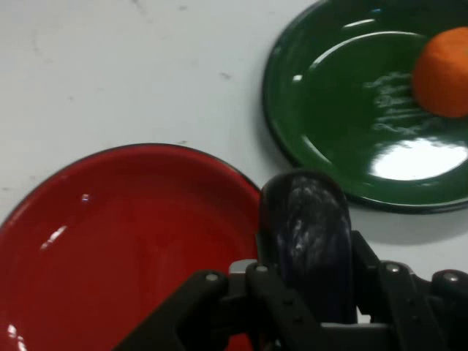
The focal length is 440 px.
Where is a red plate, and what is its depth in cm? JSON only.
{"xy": [110, 241], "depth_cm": 35.4}
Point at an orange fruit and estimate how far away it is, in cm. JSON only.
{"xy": [443, 71], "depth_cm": 33.7}
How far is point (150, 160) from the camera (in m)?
0.354
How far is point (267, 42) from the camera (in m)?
0.433
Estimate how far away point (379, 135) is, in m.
0.364
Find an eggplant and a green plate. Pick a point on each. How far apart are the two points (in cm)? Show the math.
Eggplant: at (307, 230), depth: about 15.5 cm
Green plate: at (329, 110), depth: about 38.1 cm
Offset across the image: about 9.4 cm
Depth offset = 38.1 - 15.5 = 22.6 cm
Distance = sqrt(offset across the image^2 + depth offset^2) = sqrt(9.4^2 + 22.6^2) = 24.5 cm
